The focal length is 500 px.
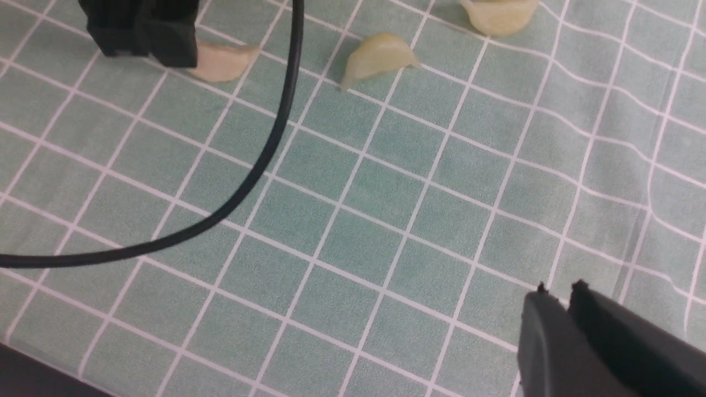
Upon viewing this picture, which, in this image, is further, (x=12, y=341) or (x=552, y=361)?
(x=12, y=341)

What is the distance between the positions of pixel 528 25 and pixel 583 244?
6.52 inches

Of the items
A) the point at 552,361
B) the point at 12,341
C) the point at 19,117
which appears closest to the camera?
the point at 552,361

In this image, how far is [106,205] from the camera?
0.320 meters

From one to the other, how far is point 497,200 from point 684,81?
17.4cm

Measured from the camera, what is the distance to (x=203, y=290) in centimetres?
31.1

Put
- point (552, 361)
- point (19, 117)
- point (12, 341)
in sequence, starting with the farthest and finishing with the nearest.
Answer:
1. point (19, 117)
2. point (12, 341)
3. point (552, 361)

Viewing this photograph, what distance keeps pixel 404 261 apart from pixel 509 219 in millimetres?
76

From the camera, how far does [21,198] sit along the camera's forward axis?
31.8cm

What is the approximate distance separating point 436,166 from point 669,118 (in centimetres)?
17.5

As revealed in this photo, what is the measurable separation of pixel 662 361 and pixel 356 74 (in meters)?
0.286

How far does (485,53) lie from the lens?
0.365 m

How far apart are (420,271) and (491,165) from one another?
8.9 centimetres

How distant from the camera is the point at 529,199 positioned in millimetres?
336

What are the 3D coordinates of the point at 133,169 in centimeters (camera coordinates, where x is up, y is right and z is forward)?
(2.5, -14.9, 32.7)

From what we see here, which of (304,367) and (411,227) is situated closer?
(304,367)

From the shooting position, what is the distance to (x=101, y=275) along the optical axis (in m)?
0.309

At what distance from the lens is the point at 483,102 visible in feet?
1.163

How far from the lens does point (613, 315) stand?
96mm

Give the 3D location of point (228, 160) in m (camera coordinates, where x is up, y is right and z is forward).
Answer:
(0.032, -0.089, 0.332)

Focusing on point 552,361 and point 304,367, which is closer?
point 552,361

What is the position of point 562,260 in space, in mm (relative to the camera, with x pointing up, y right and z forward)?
(-34, 130, 327)

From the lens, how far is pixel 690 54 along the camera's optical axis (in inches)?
14.81
